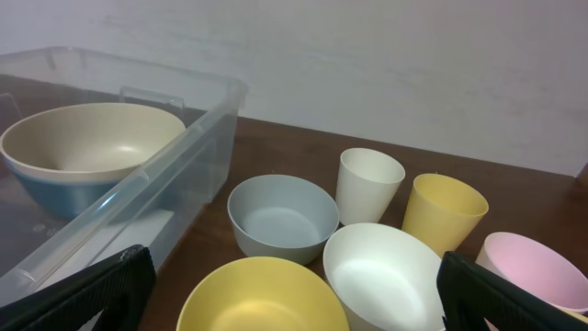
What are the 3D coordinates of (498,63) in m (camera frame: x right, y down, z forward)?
(0.366, -0.177, 0.522)

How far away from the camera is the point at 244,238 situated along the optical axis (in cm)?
29.1

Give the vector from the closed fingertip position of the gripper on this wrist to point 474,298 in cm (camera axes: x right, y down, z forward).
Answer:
(4.8, 0.0, -1.9)

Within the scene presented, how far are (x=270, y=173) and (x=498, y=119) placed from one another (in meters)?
0.456

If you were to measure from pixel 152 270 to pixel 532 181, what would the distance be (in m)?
0.690

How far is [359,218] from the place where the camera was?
1.168 ft

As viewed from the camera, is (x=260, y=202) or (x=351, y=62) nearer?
(x=260, y=202)

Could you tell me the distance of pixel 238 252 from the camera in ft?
1.039

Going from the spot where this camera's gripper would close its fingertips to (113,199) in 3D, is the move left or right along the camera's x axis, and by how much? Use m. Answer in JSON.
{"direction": "left", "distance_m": 0.098}

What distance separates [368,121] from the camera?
0.600m

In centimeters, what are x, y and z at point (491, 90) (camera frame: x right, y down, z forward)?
(36.8, -13.6, 54.5)

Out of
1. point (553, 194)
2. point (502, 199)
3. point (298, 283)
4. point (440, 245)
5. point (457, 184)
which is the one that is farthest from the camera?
point (553, 194)

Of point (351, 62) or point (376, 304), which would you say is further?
point (351, 62)

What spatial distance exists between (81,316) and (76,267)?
0.101m

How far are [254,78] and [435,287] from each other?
0.462 m

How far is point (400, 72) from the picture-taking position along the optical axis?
546mm

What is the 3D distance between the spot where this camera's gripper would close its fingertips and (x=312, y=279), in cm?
16.2

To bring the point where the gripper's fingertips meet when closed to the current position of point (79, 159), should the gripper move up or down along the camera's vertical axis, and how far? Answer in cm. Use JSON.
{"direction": "up", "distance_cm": 4.0}

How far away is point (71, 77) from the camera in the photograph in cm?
40.2

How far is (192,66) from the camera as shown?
1.904ft

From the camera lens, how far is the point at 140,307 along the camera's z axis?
0.089 m

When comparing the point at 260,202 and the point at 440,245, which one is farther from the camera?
the point at 260,202

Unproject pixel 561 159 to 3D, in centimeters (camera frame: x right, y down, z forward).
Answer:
(54.5, -0.9, 59.5)

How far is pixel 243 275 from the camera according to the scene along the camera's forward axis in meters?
0.251

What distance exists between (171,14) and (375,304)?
1.849ft

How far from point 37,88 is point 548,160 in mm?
873

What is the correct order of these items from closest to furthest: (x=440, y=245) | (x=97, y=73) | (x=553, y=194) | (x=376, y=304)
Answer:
(x=376, y=304) < (x=440, y=245) < (x=97, y=73) < (x=553, y=194)
